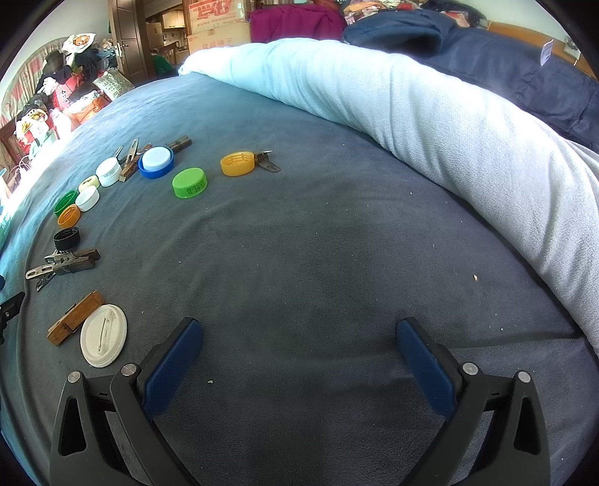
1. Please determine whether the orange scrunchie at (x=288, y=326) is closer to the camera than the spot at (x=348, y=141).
I can't see the orange scrunchie here.
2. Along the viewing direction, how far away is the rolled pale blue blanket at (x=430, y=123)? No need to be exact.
149 mm, roughly.
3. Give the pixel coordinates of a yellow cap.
(x=237, y=163)
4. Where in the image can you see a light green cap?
(x=189, y=182)
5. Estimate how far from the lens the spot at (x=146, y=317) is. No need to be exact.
Approximately 110 mm.
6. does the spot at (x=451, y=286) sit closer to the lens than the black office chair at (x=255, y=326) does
I can't spot any black office chair.
